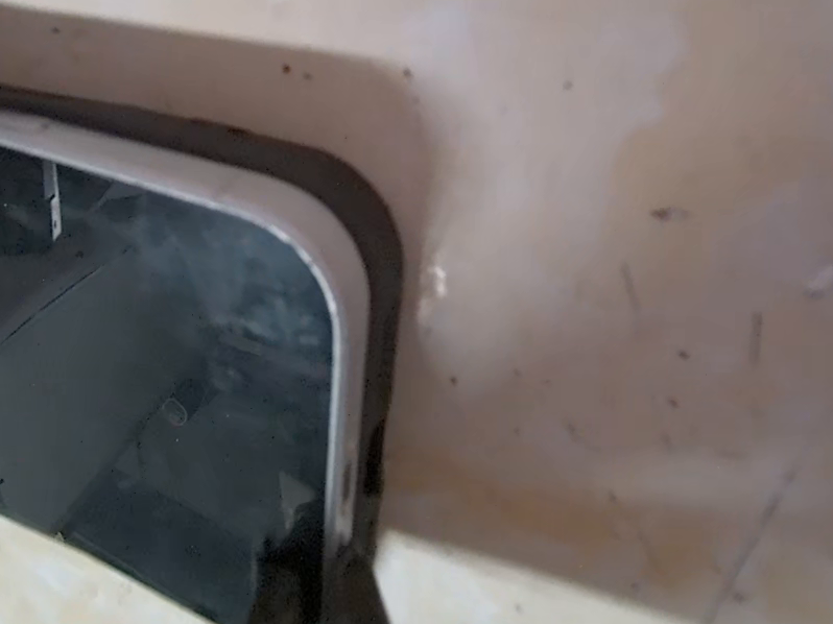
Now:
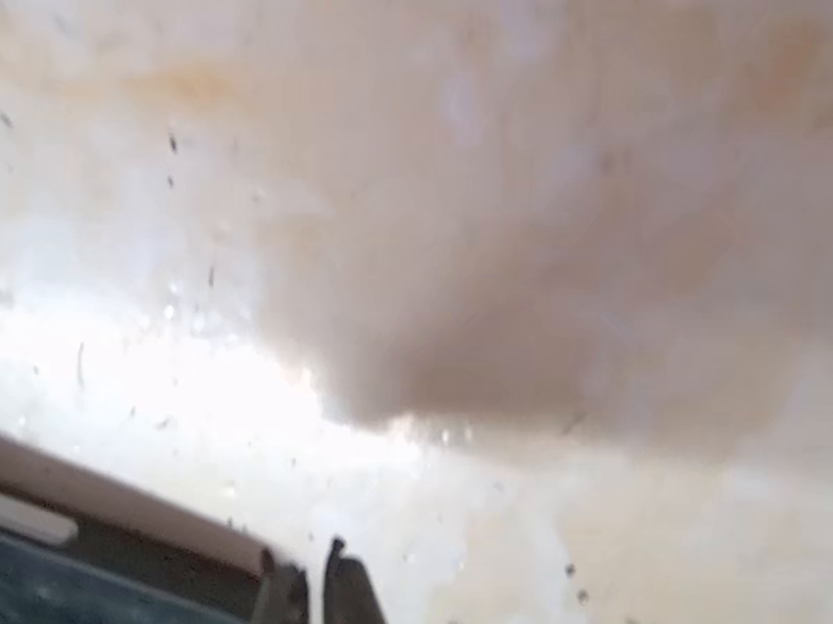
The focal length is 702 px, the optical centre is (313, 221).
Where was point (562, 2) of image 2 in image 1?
out of view
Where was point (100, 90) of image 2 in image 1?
out of view
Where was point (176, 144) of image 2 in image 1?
out of view
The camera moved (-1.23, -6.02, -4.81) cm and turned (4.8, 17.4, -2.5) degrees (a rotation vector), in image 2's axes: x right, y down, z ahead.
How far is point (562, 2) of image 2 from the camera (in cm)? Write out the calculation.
Match in image 1: out of view, so can't triangulate
Depth: about 9.1 cm
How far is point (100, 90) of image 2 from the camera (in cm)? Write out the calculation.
Match in image 1: out of view, so can't triangulate
Depth: about 10.3 cm
